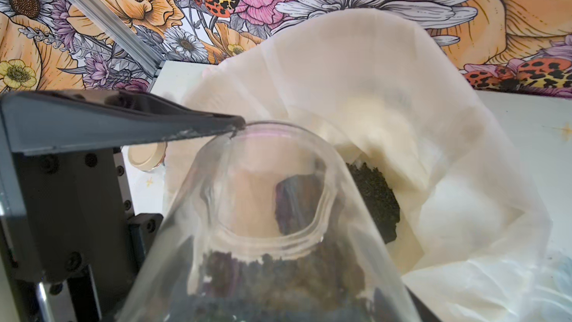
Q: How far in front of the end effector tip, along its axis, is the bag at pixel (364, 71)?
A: 21.2 cm.
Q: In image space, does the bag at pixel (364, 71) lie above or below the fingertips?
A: Above.
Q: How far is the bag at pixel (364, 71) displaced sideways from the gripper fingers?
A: 10.0 cm right.
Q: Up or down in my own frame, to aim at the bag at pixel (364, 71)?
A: Up.
